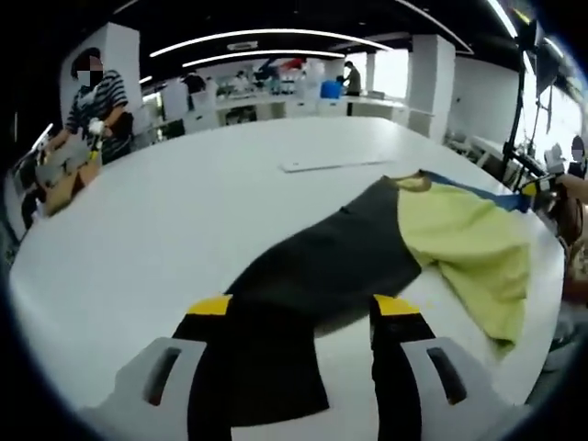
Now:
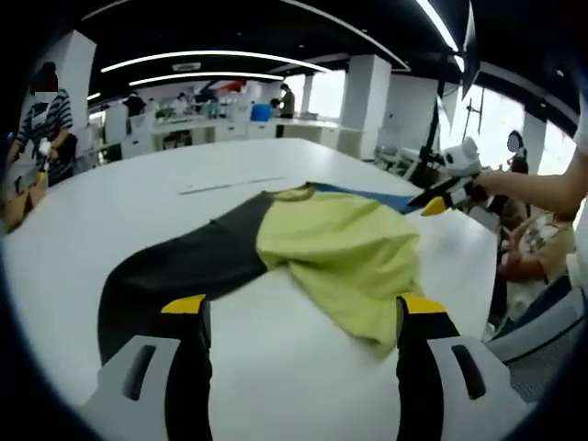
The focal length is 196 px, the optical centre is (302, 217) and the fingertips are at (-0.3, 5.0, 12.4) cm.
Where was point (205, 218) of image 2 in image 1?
[329, 203]
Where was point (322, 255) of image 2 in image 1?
[468, 258]
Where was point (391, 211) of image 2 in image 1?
[508, 214]
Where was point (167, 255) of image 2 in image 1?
[307, 250]
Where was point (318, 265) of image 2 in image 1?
[463, 267]
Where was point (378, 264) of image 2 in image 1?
[508, 270]
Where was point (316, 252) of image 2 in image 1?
[462, 254]
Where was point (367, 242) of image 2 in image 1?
[502, 247]
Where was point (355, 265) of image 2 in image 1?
[490, 270]
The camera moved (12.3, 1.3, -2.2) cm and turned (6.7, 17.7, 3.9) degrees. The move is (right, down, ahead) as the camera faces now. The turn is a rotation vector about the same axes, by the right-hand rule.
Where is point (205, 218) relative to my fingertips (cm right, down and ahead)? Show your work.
Match in image 1: (329, 203)
Lens distortion: too large to triangulate
Depth ~ 32.0 cm
Right of the camera ~ -17.3 cm
Down from the camera ~ 0.1 cm
From the fingertips = (right, down, depth) - fingertips = (-17.3, 0.1, 32.0) - (-0.3, 5.0, 12.4) = (-17.0, -4.9, 19.6) cm
Between the fingers? no
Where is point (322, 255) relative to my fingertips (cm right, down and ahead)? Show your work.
Match in image 1: (468, 258)
Lens distortion: too large to triangulate
Depth ~ 23.8 cm
Right of the camera ~ 2.6 cm
Down from the camera ~ 4.7 cm
From the fingertips = (right, down, depth) - fingertips = (2.6, 4.7, 23.8) - (-0.3, 5.0, 12.4) = (2.9, -0.3, 11.4) cm
Between the fingers? no
